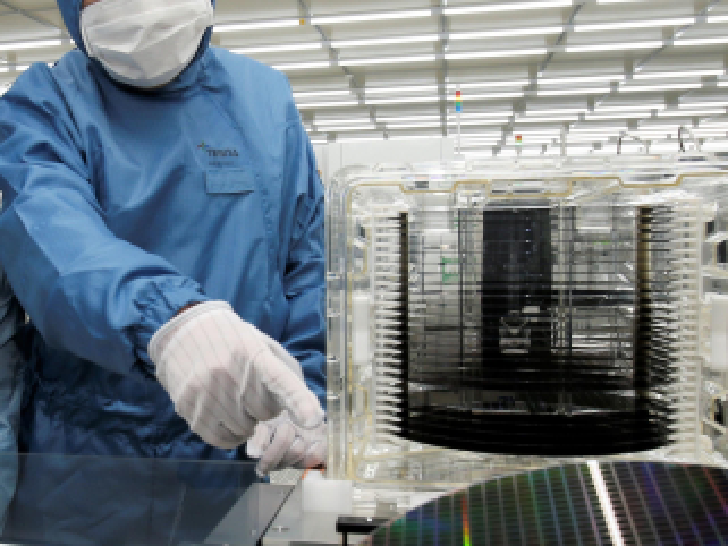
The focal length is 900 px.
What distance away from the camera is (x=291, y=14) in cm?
706

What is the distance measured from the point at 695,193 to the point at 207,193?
24.7 inches

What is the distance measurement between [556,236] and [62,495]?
26.0 inches

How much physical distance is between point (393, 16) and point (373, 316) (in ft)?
21.4

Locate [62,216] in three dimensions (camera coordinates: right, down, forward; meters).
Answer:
(-0.36, -0.07, 1.05)

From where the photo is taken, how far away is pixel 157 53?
1244 mm

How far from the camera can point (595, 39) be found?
326 inches

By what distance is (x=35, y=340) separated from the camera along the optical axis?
53.3 inches

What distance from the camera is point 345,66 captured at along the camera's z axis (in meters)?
8.86

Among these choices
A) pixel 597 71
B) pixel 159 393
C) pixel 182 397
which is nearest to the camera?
pixel 182 397

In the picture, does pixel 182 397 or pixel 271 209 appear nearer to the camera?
pixel 182 397

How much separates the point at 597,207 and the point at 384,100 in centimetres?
974

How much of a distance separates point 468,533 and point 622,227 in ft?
1.85

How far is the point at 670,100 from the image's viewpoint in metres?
11.6

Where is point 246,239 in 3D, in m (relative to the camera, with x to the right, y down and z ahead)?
(-0.17, -0.05, 1.32)

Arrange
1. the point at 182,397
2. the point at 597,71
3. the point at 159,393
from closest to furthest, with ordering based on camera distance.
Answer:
the point at 182,397 < the point at 159,393 < the point at 597,71

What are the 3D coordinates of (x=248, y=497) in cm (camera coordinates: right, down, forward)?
(-13, 25, 101)

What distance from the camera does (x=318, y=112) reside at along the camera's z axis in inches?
434

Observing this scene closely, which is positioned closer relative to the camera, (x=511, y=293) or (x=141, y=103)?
(x=511, y=293)

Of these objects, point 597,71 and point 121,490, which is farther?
point 597,71

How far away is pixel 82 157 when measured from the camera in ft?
4.01

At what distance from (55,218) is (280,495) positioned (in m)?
0.42

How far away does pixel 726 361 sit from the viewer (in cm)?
98
